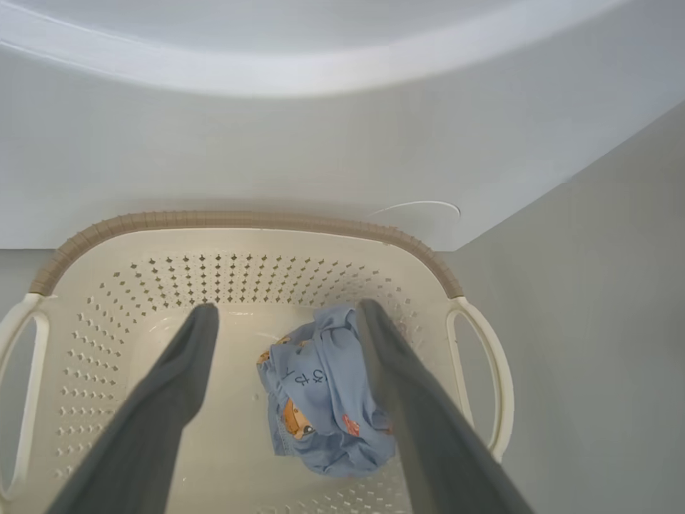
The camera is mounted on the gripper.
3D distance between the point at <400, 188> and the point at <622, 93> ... 14 centimeters
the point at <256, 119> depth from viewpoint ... 18 centimeters
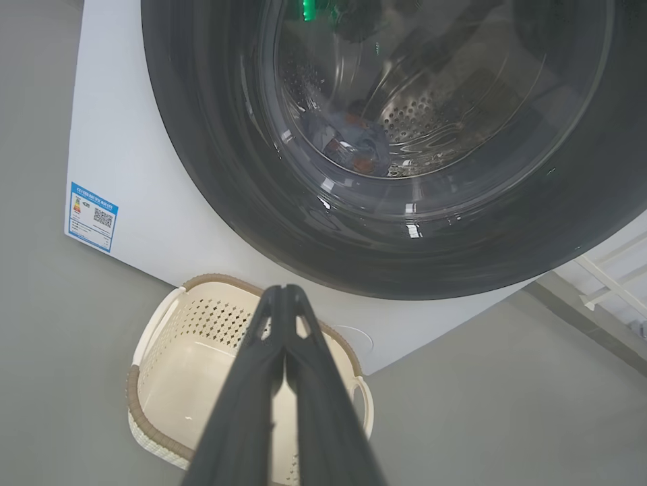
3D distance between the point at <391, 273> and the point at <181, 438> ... 32 centimeters
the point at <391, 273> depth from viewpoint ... 39 centimeters
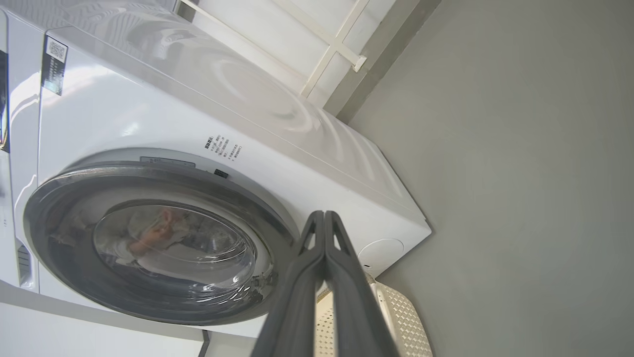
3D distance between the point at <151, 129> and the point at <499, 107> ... 63 centimeters
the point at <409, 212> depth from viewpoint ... 49 centimeters
